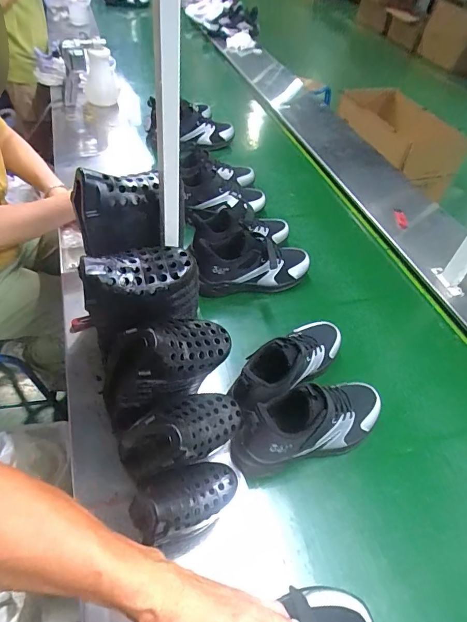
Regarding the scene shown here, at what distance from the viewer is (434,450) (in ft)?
2.191

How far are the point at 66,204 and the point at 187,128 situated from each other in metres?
0.589

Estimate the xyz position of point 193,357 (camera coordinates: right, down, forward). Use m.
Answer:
(-0.048, 0.056, 0.485)

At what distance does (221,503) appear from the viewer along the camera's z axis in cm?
48.9

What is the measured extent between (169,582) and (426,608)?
40.5cm

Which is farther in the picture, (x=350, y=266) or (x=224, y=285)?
(x=350, y=266)

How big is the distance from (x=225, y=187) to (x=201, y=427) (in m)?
0.684

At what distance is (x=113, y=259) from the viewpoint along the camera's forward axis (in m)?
0.489

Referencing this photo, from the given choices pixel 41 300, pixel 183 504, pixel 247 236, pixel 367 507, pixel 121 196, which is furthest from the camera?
pixel 41 300

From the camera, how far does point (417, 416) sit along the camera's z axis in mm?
713

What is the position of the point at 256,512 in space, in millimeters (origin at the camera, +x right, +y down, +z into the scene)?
(33, 288, 570)

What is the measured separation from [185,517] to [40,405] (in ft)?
3.533

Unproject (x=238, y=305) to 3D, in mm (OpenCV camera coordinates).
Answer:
(10, -12, 853)

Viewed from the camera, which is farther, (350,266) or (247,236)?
(350,266)

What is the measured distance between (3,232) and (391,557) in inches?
32.38

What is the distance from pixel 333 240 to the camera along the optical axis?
1.064 m

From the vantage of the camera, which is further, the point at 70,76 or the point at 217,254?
the point at 70,76

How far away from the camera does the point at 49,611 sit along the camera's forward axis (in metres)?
0.675

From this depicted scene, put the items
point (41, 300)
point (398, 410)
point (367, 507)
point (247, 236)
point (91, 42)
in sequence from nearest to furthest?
point (367, 507)
point (398, 410)
point (247, 236)
point (41, 300)
point (91, 42)

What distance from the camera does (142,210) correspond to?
0.556 m

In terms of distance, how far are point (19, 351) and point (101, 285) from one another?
0.855 m

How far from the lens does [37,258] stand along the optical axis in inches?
41.02

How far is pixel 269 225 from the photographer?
948 mm
